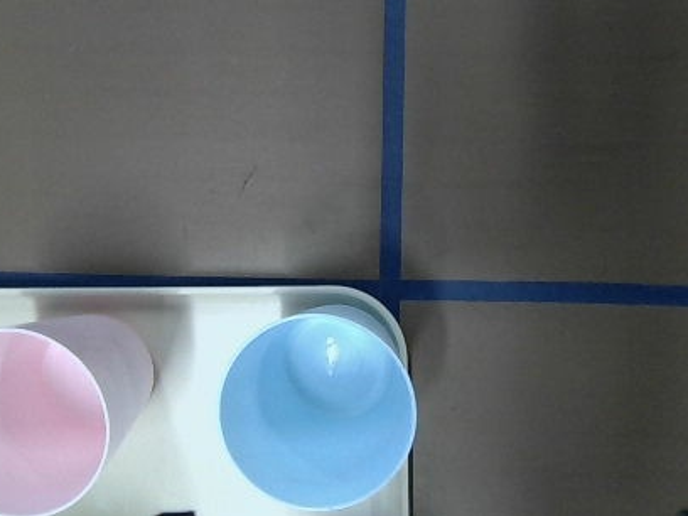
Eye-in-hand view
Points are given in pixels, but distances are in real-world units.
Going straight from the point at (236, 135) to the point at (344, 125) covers 5.1 centimetres.
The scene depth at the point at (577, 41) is 34.7 centimetres.
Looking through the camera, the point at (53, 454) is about 33.3 centimetres away.
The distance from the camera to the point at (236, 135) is 36.6 centimetres.
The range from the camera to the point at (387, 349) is 32.9 centimetres.
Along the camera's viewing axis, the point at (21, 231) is 38.1 centimetres out.
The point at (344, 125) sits 36.1 centimetres from the camera.
